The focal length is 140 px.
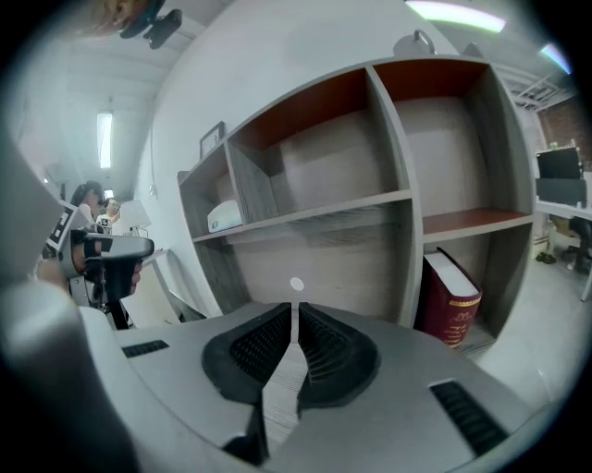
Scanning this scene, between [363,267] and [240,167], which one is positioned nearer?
[240,167]

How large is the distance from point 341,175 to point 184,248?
3.487 feet

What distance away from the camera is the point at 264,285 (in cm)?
52.6

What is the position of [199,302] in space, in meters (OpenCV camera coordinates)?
(-0.850, 0.608, 1.019)

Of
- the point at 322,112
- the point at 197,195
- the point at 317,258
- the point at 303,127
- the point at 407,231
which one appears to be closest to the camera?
the point at 407,231

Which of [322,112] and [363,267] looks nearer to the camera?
[322,112]

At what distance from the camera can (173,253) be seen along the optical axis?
1.017 meters

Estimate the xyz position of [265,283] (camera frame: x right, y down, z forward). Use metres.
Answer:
(-0.114, 0.190, 0.516)

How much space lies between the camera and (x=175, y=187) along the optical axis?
707mm

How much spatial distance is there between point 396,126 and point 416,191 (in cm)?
9.2

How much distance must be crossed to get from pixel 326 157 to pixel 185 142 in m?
0.786

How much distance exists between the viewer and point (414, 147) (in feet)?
0.693

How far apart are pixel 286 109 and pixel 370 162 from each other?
20.6 centimetres

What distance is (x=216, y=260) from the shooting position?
0.520 m

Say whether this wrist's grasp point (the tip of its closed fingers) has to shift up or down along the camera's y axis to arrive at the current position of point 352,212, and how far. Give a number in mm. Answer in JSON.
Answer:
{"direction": "up", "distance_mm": 103}

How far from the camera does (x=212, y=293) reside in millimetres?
477

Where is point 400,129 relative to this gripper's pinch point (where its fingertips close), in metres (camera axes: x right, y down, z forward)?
(0.145, -0.191, 0.026)

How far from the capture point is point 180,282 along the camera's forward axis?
3.780 feet

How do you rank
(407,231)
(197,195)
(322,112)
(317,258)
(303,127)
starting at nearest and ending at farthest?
(407,231), (322,112), (303,127), (317,258), (197,195)

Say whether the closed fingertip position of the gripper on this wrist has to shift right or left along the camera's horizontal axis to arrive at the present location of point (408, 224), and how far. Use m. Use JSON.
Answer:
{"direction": "right", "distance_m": 0.186}

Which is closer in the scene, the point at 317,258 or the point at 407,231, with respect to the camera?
the point at 407,231

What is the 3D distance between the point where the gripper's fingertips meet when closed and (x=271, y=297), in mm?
470

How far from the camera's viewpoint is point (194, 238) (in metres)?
0.433

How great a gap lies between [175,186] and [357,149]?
1016 mm

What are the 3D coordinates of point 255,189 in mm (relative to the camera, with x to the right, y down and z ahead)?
(-99, -111, 334)

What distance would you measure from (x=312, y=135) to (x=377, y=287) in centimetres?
42.8

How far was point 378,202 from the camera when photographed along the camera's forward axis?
172 mm
